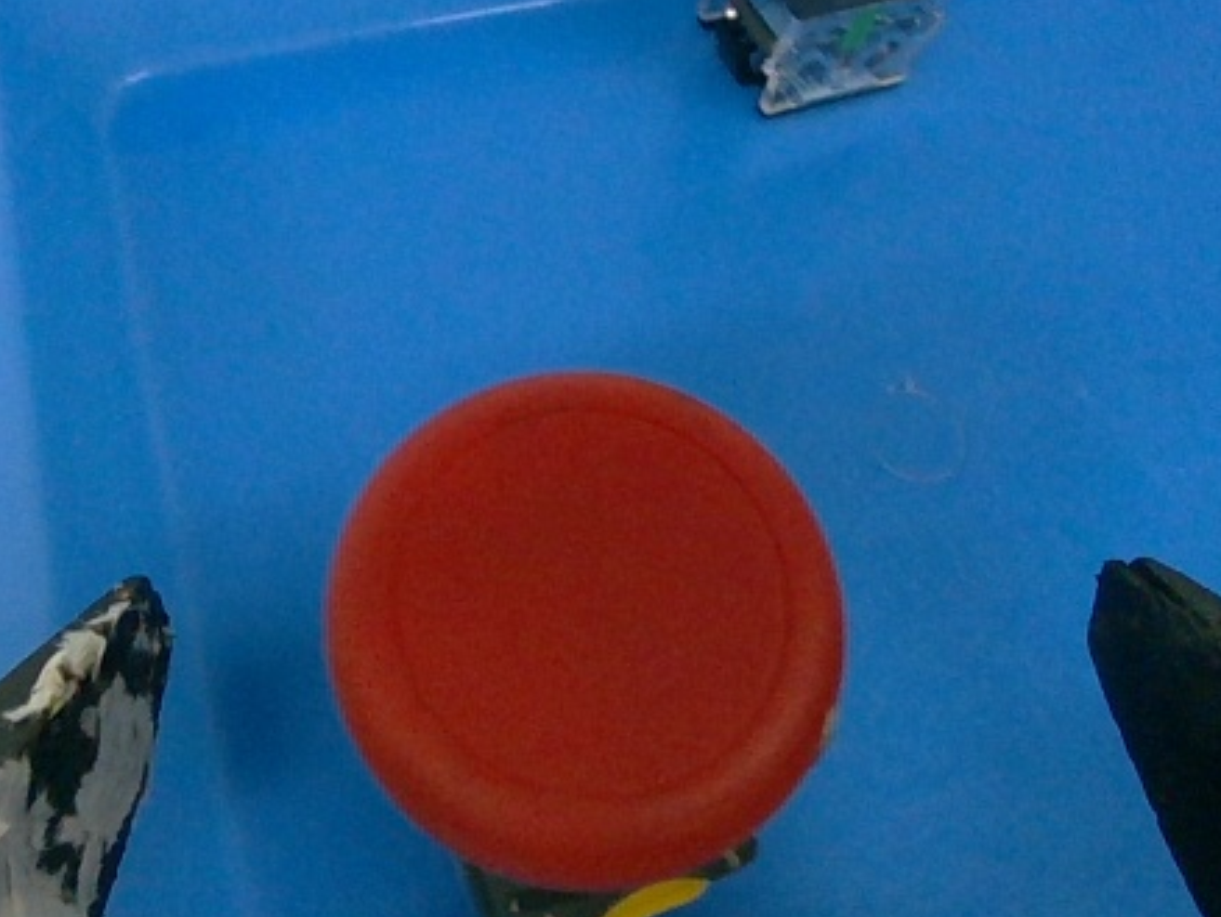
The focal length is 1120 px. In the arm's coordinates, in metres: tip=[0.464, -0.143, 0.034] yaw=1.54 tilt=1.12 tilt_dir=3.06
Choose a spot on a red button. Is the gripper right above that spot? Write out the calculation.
Red button: pixel (589, 628)
Spot straight below the gripper: (640, 614)
Offset right in the image ≈ -0.007 m
Offset up in the image ≈ -0.008 m
Image right, in the arm's axes = (cos(yaw), sin(yaw)) = (cos(1.54), sin(1.54)) = (0.031, 1.000)
Image up, in the arm's axes = (-sin(yaw), cos(yaw)) = (-1.000, 0.031)
Move = offset right × image right + offset up × image up = -0.007 × (0.031, 1.000) + (-0.008) × (-1.000, 0.031) = (0.008, -0.007) m
Goal = tip + move = (0.464, -0.143) + (0.008, -0.007) = (0.472, -0.150) m
Length of the move = √(0.008² + (-0.007)²) = 0.011 m
Lined up (within 0.02 m)? 0.011 < 0.02, so yes
